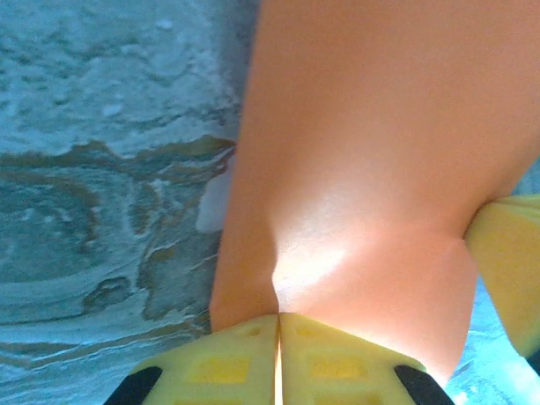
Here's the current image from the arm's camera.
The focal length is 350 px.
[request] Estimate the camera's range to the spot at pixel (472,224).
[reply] 10.7 centimeters
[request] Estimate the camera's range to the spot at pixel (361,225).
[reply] 8.9 centimeters
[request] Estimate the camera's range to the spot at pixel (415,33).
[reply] 6.9 centimeters
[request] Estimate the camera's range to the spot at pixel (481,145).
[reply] 9.3 centimeters
